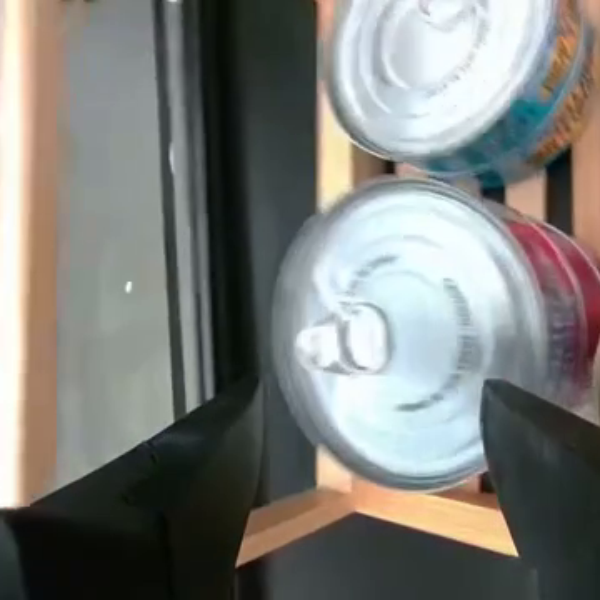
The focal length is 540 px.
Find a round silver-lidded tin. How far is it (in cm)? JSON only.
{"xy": [459, 75], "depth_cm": 17.4}
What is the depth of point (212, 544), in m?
0.07
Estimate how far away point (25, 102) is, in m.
0.15
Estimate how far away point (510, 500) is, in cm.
9.4
